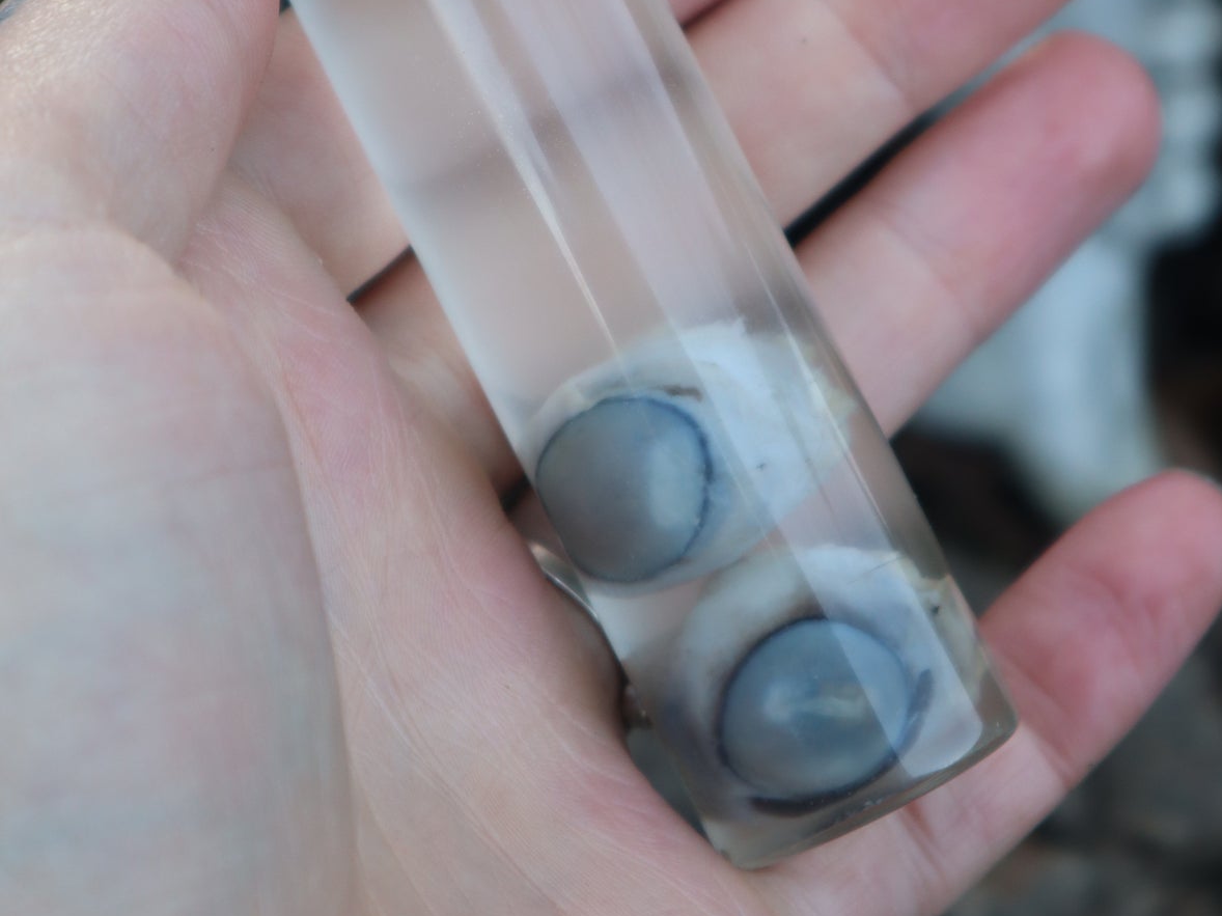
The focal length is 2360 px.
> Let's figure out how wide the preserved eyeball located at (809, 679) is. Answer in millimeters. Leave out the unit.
24
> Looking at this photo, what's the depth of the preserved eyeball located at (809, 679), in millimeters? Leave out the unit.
187
